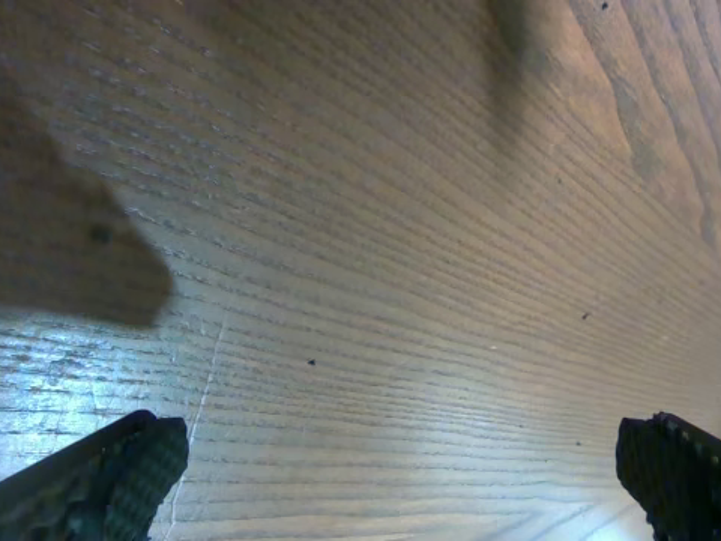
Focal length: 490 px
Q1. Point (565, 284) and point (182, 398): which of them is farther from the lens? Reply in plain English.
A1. Point (565, 284) is the more distant one.

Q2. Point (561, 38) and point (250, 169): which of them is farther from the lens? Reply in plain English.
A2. Point (561, 38) is the more distant one.

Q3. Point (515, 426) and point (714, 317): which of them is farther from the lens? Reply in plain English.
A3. Point (714, 317) is the more distant one.

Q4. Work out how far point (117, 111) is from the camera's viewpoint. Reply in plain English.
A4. Around 9.2 cm.

